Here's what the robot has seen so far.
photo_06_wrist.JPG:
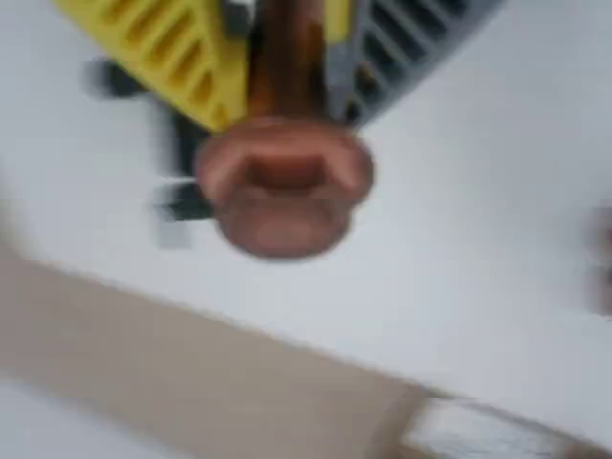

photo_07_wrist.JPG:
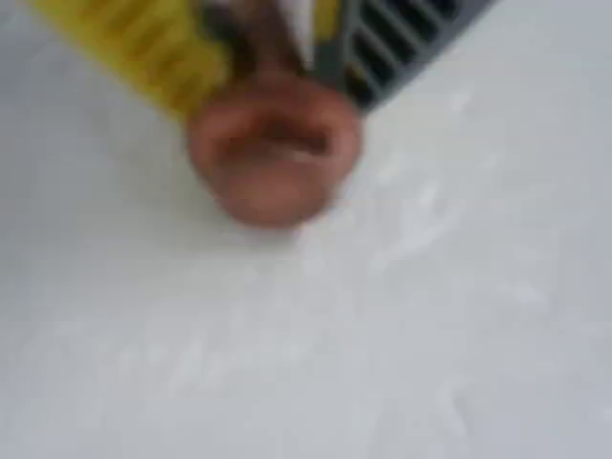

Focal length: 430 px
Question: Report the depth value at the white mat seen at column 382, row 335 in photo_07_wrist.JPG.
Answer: That's 134 mm.

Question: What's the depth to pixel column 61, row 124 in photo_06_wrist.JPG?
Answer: 366 mm from the camera.

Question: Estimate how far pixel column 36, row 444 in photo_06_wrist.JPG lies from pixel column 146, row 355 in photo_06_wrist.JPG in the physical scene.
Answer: I'd say 75 mm.

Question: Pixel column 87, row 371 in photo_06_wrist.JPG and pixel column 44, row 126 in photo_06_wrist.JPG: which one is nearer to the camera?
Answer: Pixel column 87, row 371 in photo_06_wrist.JPG, it seems.

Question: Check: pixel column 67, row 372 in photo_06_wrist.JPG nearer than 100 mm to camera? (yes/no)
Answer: no

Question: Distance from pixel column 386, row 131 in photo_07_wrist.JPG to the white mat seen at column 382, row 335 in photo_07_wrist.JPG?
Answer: They're about 63 mm apart.

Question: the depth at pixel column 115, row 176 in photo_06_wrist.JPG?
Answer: Around 363 mm.

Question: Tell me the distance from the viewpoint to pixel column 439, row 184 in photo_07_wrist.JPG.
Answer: About 116 mm from the camera.

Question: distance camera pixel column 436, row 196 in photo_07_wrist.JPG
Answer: It's roughly 118 mm from the lens.

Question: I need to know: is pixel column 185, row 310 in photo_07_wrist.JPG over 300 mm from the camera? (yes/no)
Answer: no

